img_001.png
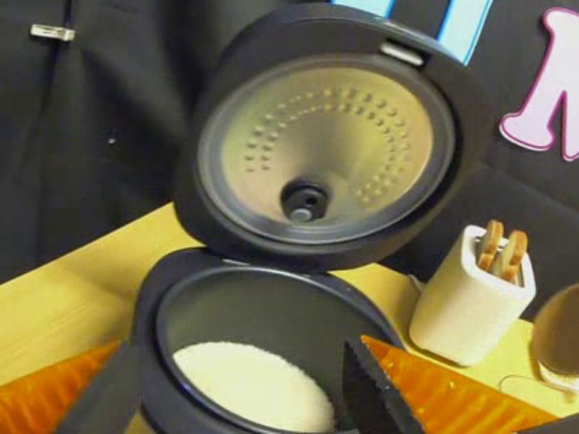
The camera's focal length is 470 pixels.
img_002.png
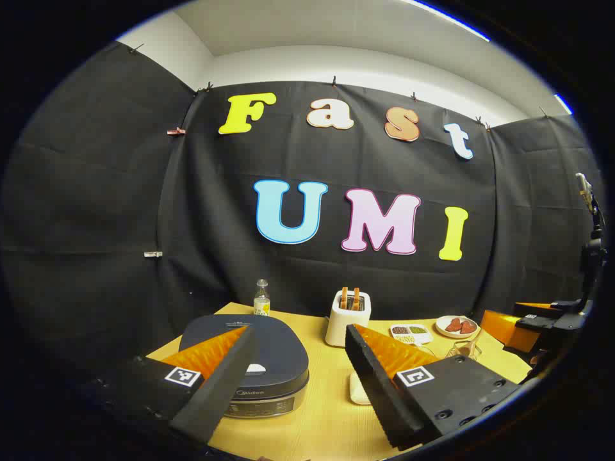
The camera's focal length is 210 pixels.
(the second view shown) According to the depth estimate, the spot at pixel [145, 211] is 0.78 m from the camera.
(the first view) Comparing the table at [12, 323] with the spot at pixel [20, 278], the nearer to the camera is the table at [12, 323].
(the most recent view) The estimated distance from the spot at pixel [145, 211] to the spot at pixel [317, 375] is 1.07 m.
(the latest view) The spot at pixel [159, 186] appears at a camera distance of 0.87 m.
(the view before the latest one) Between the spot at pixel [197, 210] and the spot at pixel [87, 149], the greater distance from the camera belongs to the spot at pixel [87, 149].
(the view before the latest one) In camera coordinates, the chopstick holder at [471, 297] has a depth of 0.59 m.
